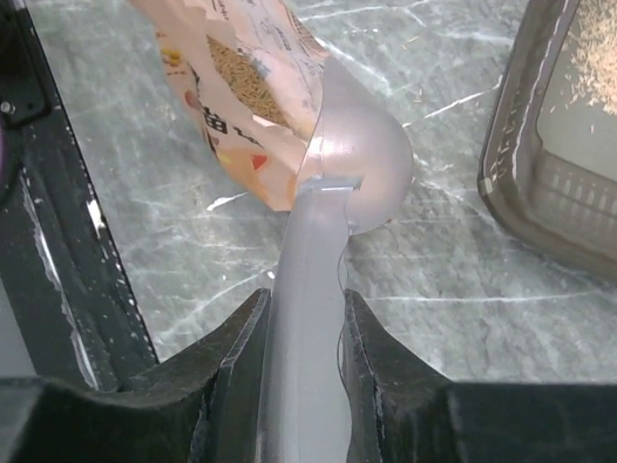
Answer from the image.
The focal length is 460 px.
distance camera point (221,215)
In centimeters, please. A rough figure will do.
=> 46
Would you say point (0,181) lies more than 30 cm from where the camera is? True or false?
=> true
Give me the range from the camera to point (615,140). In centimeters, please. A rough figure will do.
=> 43
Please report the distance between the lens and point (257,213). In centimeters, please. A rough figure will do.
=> 45
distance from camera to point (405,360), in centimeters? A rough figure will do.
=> 9
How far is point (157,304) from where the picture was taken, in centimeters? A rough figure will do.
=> 45
